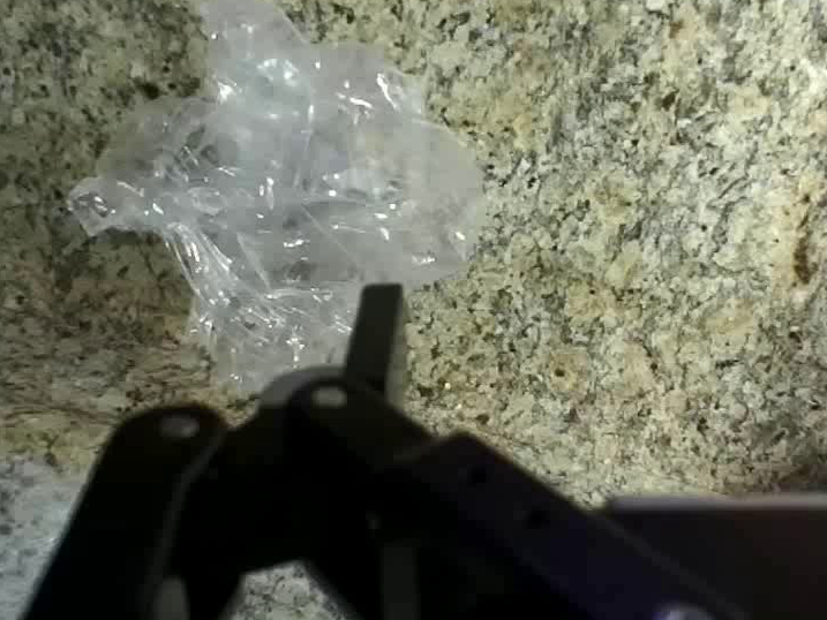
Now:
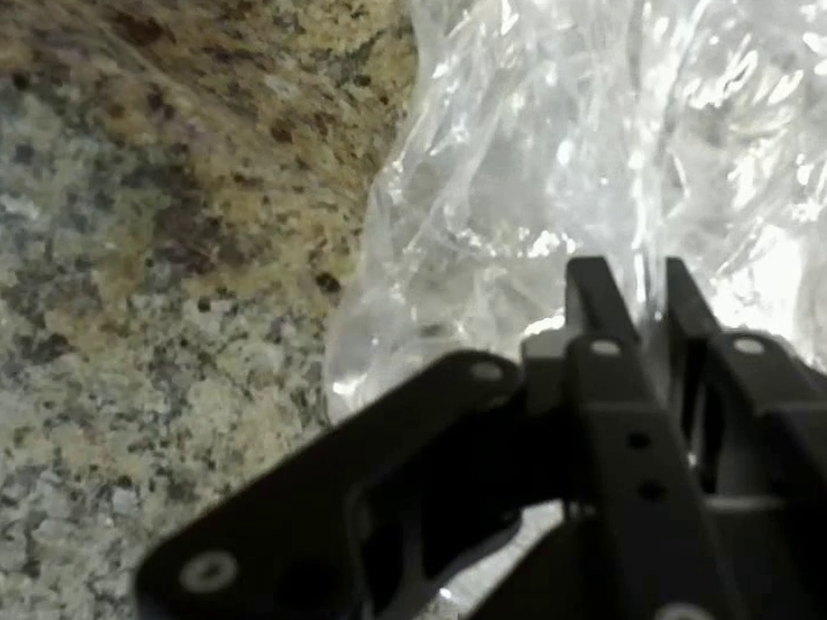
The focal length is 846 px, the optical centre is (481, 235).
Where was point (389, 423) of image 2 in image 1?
on the gripper
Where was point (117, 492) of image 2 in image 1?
out of view
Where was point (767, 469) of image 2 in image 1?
on the gripper
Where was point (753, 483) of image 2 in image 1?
on the gripper
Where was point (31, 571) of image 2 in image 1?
out of view
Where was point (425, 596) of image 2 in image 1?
on the gripper
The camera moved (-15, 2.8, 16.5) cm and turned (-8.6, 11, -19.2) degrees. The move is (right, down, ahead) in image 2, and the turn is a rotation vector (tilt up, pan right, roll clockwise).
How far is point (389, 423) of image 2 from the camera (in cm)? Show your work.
Match in image 1: it moves with the camera, so can't triangulate
Depth by eye ~ 10.8 cm
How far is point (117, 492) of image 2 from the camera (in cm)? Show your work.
Match in image 1: out of view, so can't triangulate
Depth by eye ~ 29.2 cm
